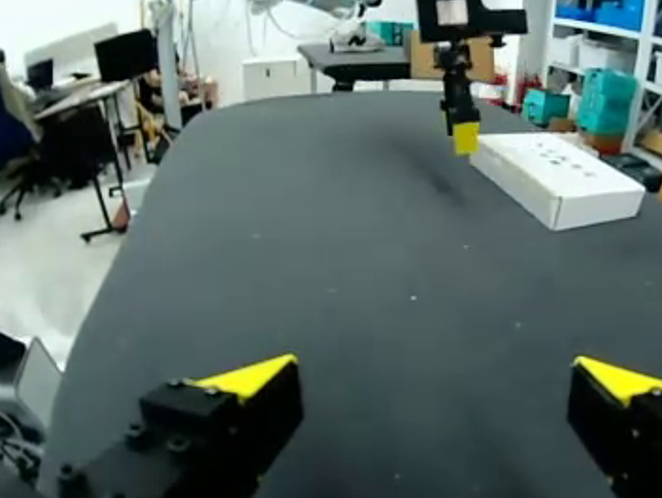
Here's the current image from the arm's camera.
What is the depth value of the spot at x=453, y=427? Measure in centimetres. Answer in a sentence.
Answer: The spot at x=453, y=427 sits about 20.9 centimeters away.
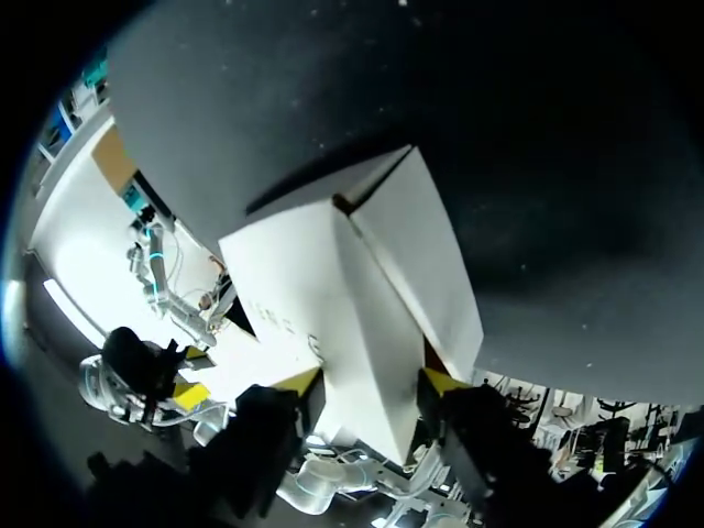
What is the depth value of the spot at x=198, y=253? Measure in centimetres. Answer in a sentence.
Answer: The spot at x=198, y=253 sits about 244.5 centimeters away.
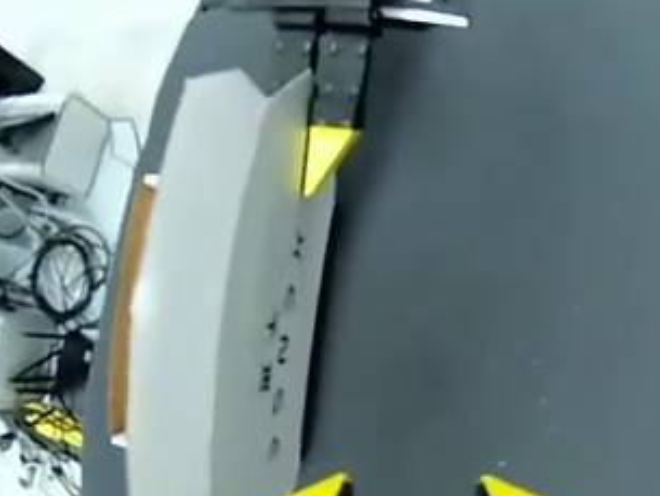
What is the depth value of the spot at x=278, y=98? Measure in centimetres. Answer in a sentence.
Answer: The spot at x=278, y=98 sits about 17.3 centimeters away.
